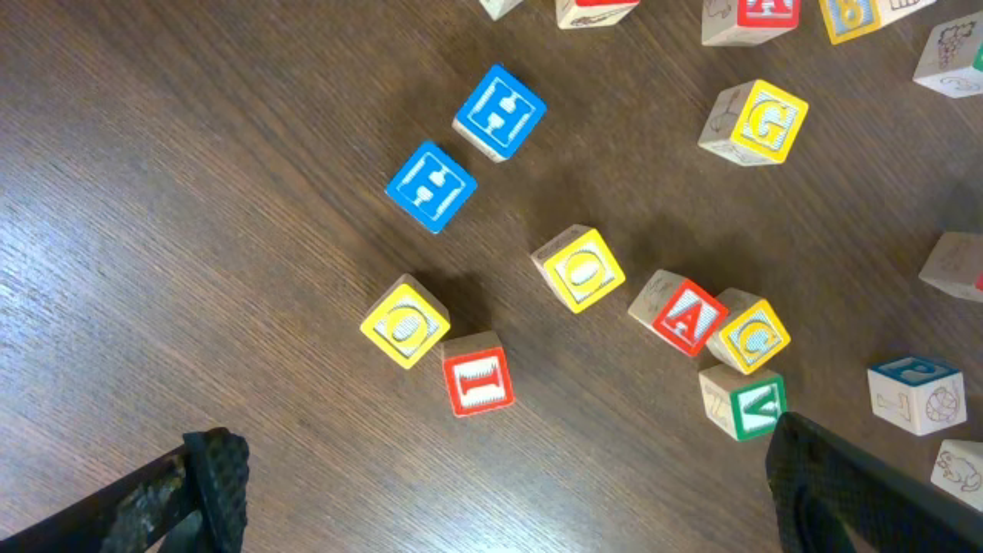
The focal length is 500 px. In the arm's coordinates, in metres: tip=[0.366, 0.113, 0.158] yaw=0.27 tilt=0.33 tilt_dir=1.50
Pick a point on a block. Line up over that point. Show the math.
Block: pixel (407, 321)
Where the gripper would land: (453, 297)
Error right in the picture ≈ -0.022 m
Error up in the picture ≈ -0.005 m
Picture right, in the arm's axes = (cos(yaw), sin(yaw)) = (cos(0.27), sin(0.27)) = (0.964, 0.267)
Picture up, in the arm's axes = (-sin(yaw), cos(yaw)) = (-0.267, 0.964)
Move = error right × picture right + error up × picture up = -0.022 × (0.964, 0.267) + (-0.005) × (-0.267, 0.964) = (-0.020, -0.011) m
Goal = tip + move = (0.366, 0.113) + (-0.020, -0.011) = (0.346, 0.102) m
Length of the move = √((-0.020)² + (-0.011)²) = 0.023 m
Lined up before moving (within 0.02 m)? 0.023 ≥ 0.02, so no
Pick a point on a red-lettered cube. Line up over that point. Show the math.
Red-lettered cube: pixel (476, 366)
Where the gripper would land: (453, 297)
Error right in the picture ≈ 0.010 m
Error up in the picture ≈ -0.028 m
Picture right, in the arm's axes = (cos(yaw), sin(yaw)) = (cos(0.27), sin(0.27)) = (0.964, 0.267)
Picture up, in the arm's axes = (-sin(yaw), cos(yaw)) = (-0.267, 0.964)
Move = error right × picture right + error up × picture up = 0.010 × (0.964, 0.267) + (-0.028) × (-0.267, 0.964) = (0.017, -0.024) m
Goal = tip + move = (0.366, 0.113) + (0.017, -0.024) = (0.383, 0.089) m
Length of the move = √(0.017² + (-0.024)²) = 0.029 m
Lined up before moving (within 0.02 m)? 0.029 ≥ 0.02, so no
